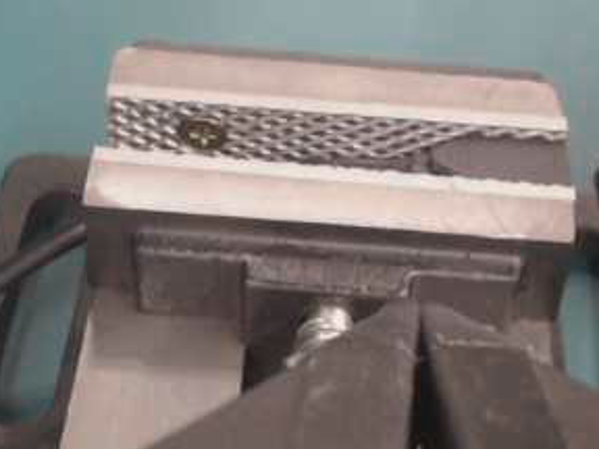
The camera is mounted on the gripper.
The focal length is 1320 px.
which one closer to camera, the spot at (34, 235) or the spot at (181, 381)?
The nearer one is the spot at (181, 381).
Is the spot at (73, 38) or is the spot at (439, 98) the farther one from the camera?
That's the spot at (73, 38).
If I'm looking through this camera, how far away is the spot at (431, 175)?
Approximately 29.1cm.
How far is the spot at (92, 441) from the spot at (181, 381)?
Around 2.2cm.
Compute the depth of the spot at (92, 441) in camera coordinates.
Looks like 26.4cm.
